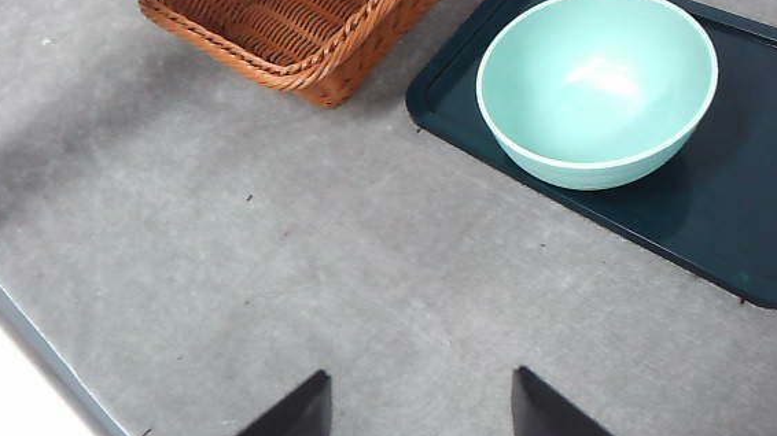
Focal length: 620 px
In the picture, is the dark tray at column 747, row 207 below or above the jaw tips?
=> In the picture, the dark tray at column 747, row 207 is above the jaw tips.
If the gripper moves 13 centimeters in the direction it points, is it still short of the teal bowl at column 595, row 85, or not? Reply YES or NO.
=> YES
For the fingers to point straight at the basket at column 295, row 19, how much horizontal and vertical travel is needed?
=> Move the gripper 9.3 centimeters left and 5.8 centimeters up.
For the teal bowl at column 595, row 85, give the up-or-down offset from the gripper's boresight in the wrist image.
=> Target offset 2.4 centimeters up.
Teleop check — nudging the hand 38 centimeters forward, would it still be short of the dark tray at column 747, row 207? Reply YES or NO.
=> NO
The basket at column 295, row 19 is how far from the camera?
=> Somewhere near 47.1 centimeters.
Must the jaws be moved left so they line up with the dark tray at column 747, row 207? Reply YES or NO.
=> NO
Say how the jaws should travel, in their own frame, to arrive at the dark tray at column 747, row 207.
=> Measured from the fingertips in the tool frame, the dark tray at column 747, row 207 lies 17.2 centimeters right, 3.0 centimeters down and 20.6 centimeters forward.
